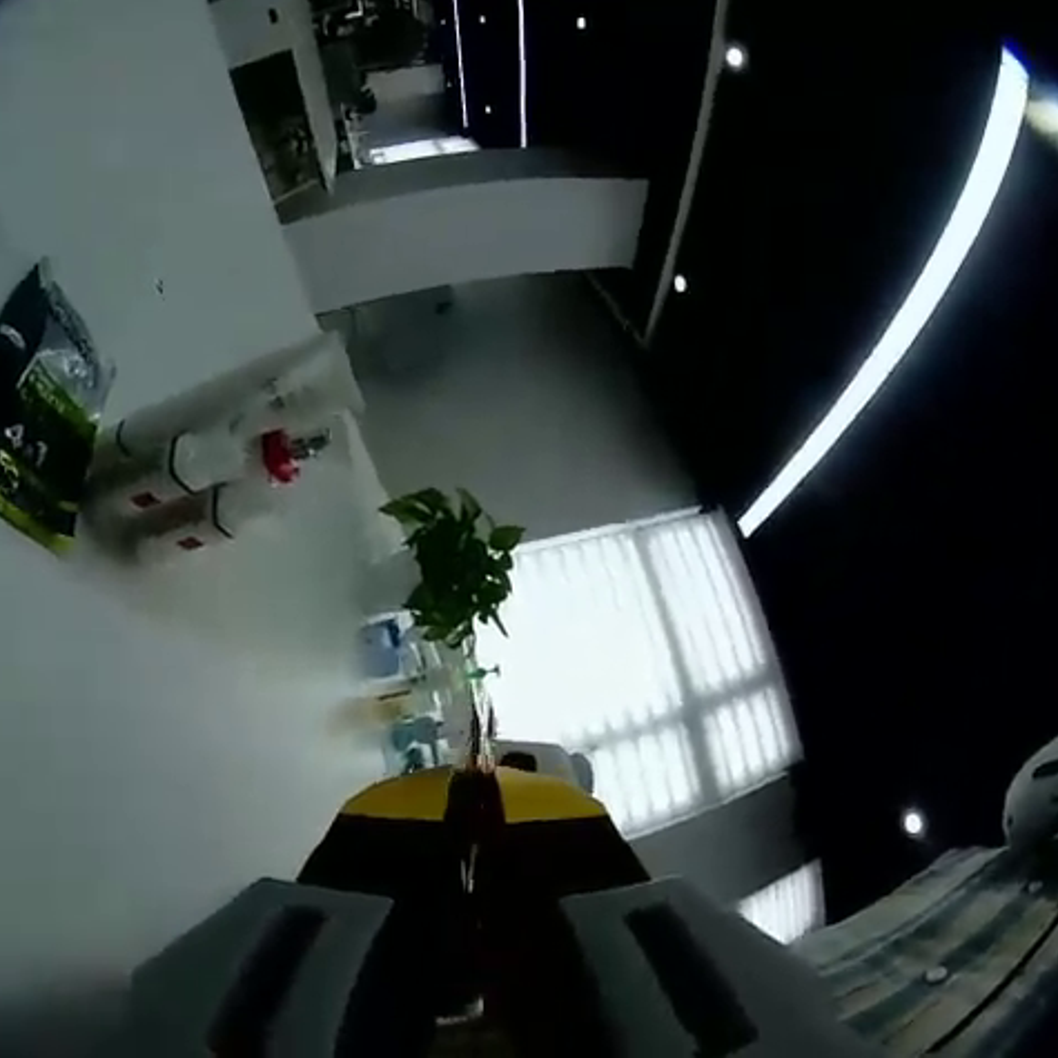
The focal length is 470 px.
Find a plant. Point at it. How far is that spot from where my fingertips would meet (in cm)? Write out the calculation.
Where the fingertips would meet: pixel (459, 735), depth ≈ 12.4 cm
Plant: pixel (459, 546), depth ≈ 104.0 cm
Ahead = object depth − fingertip depth = 104.0 − 12.4 = 91.6 cm
Right of the fingertips ≈ -1.7 cm
Down from the fingertips ≈ -6.6 cm
Total distance = √(ahead² + right² + down²) = √(91.6² + (-1.7)² + (-6.6)²) = 91.9 cm
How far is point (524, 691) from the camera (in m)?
2.339
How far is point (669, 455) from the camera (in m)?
2.793
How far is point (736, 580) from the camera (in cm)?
251.0
